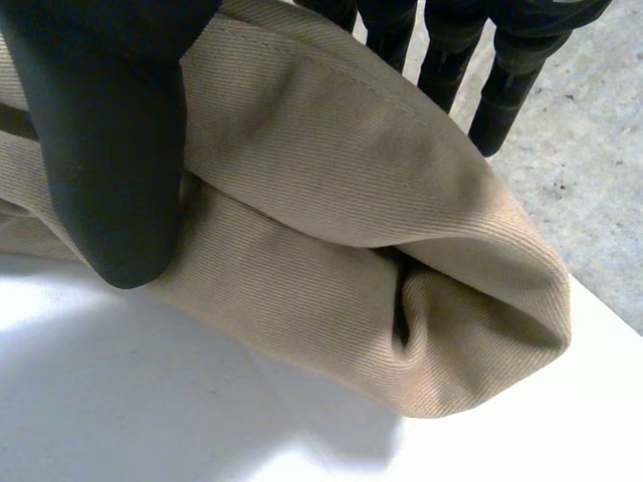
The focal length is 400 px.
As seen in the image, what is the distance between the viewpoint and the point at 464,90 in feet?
1.94

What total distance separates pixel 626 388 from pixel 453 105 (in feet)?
1.43

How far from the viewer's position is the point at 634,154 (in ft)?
1.59

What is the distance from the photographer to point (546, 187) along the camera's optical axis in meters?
0.54

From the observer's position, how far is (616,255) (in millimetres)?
508

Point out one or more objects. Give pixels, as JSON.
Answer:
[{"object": "tan cloth", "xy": [332, 211]}]

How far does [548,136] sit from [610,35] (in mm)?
132

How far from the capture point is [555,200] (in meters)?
0.54

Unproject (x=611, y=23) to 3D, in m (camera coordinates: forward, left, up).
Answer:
(0.485, -0.362, 0.265)

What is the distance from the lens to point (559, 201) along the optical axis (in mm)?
537

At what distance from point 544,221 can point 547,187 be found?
47mm

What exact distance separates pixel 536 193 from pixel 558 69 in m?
0.16

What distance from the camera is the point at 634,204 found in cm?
49.2

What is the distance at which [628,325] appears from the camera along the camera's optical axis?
0.50 metres

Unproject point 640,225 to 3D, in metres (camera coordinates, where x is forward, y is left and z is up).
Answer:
(0.490, -0.403, 0.016)
